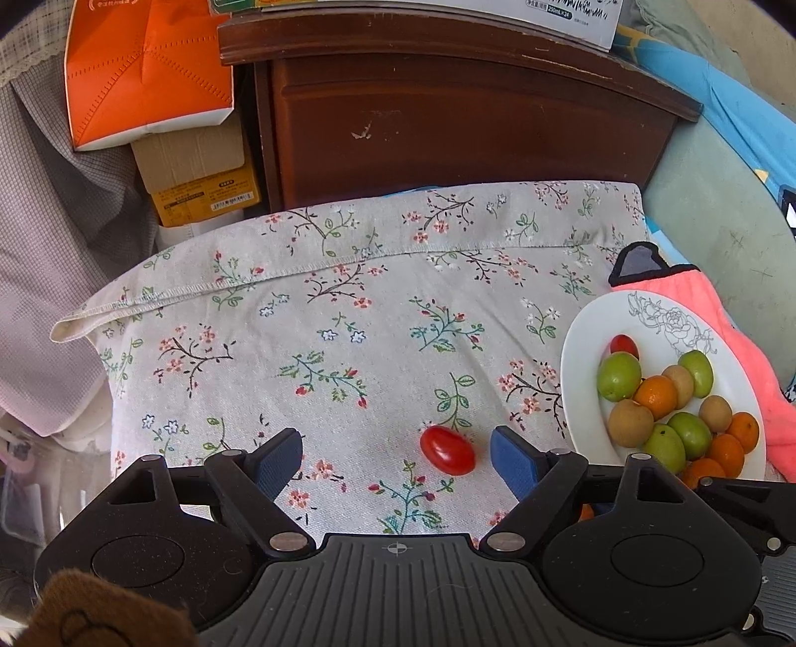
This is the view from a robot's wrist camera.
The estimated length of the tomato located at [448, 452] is 3.2 centimeters.
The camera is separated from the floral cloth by 23.5 centimeters.
